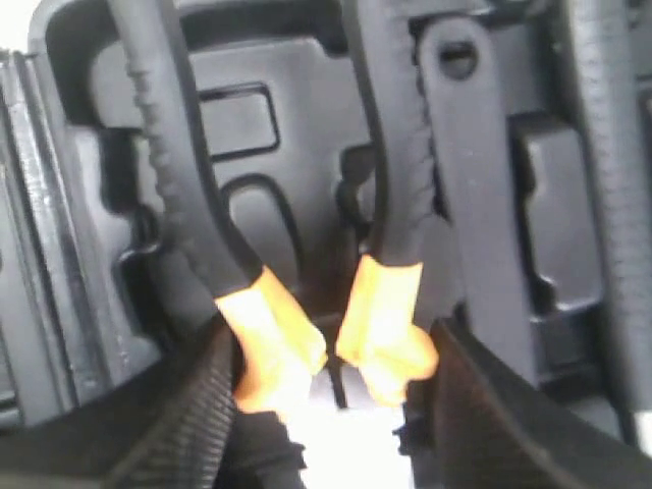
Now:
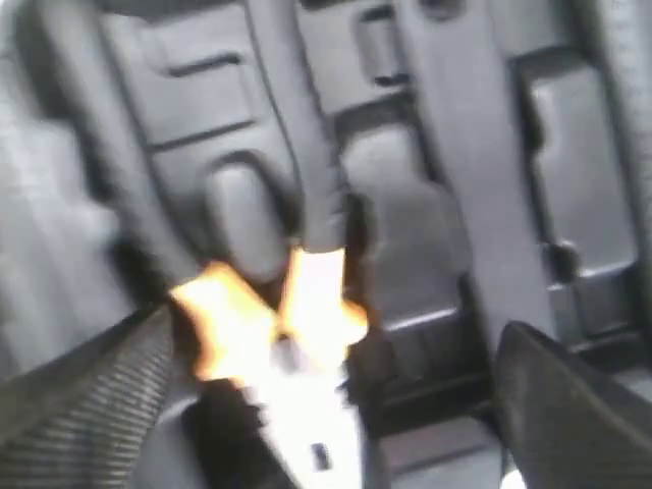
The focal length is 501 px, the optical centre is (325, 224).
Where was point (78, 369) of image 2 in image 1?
on the gripper
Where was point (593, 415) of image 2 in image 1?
on the gripper
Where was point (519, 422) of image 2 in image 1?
on the gripper
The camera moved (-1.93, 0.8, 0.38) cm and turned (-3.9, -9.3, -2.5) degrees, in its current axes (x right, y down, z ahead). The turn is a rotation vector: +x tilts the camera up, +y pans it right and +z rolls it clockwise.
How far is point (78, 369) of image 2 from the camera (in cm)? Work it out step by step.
In image 1: it moves with the camera, so can't triangulate
Depth by eye ≈ 8.3 cm
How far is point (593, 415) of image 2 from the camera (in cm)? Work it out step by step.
In image 1: it moves with the camera, so can't triangulate
Depth by eye ≈ 7.8 cm
